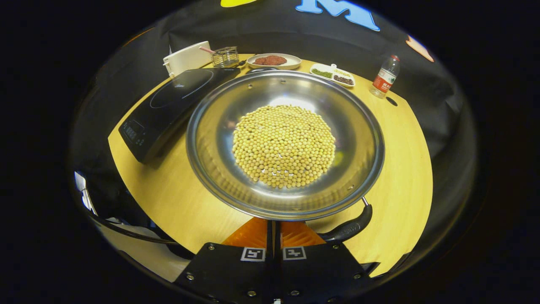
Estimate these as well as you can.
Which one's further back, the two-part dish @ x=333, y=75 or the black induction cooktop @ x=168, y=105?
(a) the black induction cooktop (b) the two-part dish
b
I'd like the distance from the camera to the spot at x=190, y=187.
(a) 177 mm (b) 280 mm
a
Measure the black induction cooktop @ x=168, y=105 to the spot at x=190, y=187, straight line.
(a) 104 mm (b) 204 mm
b
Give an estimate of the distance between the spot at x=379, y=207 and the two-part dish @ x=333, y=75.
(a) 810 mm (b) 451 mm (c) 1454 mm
b
